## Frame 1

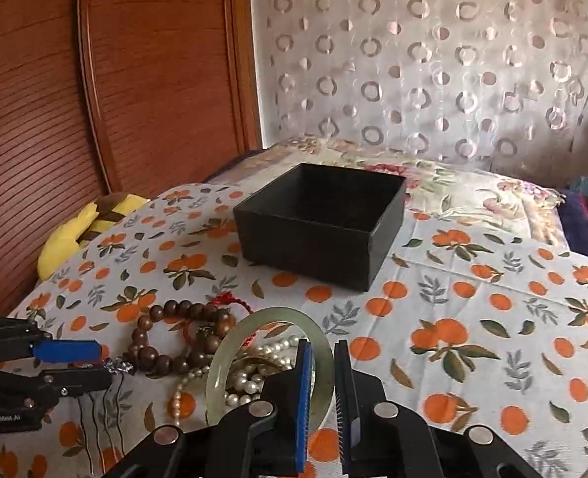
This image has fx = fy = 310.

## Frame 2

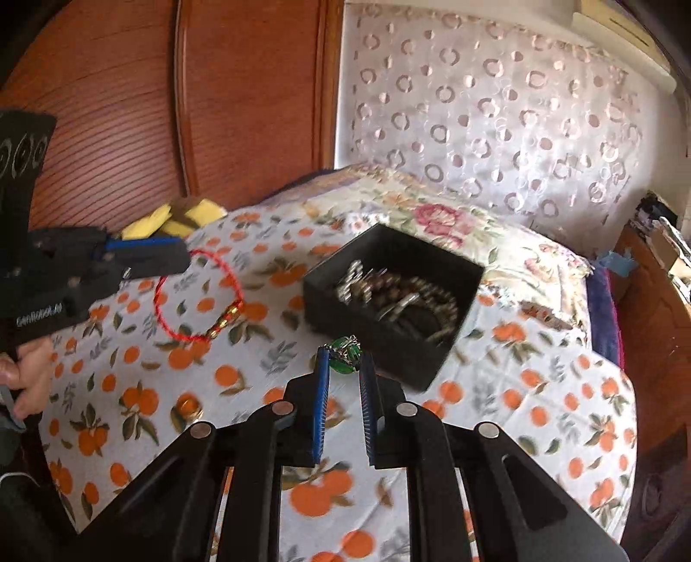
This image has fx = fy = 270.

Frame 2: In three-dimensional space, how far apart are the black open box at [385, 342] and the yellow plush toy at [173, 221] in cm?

The 3D distance between the black open box at [385, 342] and the yellow plush toy at [173, 221] comes to 57.7 cm.

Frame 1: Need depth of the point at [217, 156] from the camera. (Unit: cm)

The scene depth at the point at [217, 156] is 130.4 cm.

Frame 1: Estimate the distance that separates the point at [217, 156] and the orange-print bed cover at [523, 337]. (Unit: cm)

The direct distance between the point at [217, 156] and the orange-print bed cover at [523, 337] works out to 131.6 cm.

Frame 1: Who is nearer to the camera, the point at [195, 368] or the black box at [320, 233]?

Looking at the point at [195, 368] and the black box at [320, 233], the camera sits closer to the point at [195, 368].

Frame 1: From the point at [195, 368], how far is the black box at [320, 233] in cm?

distance from the point at [195, 368] to the black box at [320, 233] is roughly 13.4 cm

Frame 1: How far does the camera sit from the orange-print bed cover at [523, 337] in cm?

The scene depth at the orange-print bed cover at [523, 337] is 17.6 cm.

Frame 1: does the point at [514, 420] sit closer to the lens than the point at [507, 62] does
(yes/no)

yes

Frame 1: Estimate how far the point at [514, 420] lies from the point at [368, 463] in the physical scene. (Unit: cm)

A string stretched from the point at [368, 463] to the point at [514, 420] would measure 14.4 cm.

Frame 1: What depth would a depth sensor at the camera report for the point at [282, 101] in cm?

The range from the camera to the point at [282, 101] is 220.8 cm.

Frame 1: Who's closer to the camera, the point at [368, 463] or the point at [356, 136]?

Looking at the point at [368, 463] and the point at [356, 136], the camera sits closer to the point at [368, 463].

